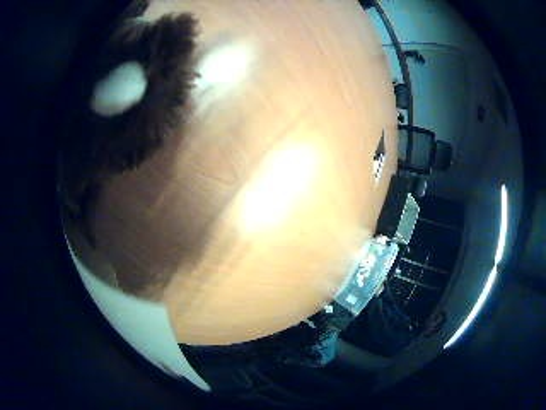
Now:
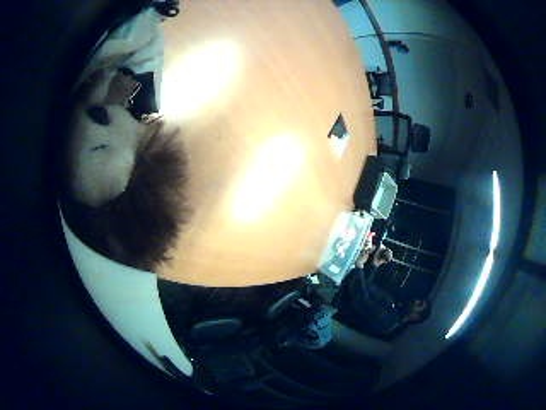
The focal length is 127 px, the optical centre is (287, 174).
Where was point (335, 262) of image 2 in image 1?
[352, 292]
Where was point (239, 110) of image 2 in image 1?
[283, 116]
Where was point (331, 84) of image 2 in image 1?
[377, 94]
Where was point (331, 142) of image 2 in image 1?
[372, 168]
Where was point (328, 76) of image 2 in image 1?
[375, 83]
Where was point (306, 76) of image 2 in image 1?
[360, 78]
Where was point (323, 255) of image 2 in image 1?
[341, 285]
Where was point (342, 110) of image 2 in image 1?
[383, 126]
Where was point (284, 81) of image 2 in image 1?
[342, 78]
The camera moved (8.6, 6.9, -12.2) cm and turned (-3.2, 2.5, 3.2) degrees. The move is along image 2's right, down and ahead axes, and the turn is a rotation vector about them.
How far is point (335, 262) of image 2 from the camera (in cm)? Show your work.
In image 1: (352, 292)
Lens distortion: too large to triangulate
Depth ≈ 62.5 cm
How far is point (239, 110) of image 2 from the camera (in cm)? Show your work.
In image 1: (283, 116)
Lens distortion: too large to triangulate
Depth ≈ 23.4 cm
